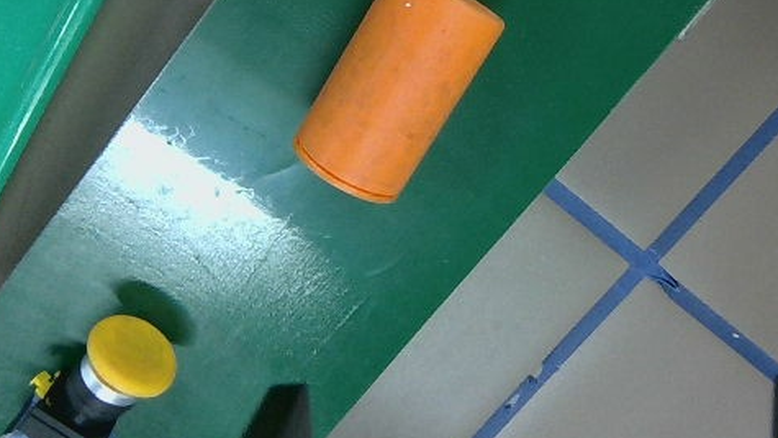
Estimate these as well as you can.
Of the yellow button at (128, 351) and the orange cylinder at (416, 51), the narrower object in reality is the yellow button.
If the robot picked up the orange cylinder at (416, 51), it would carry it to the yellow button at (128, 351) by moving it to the left in the frame.
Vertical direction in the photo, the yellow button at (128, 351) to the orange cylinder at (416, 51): up.
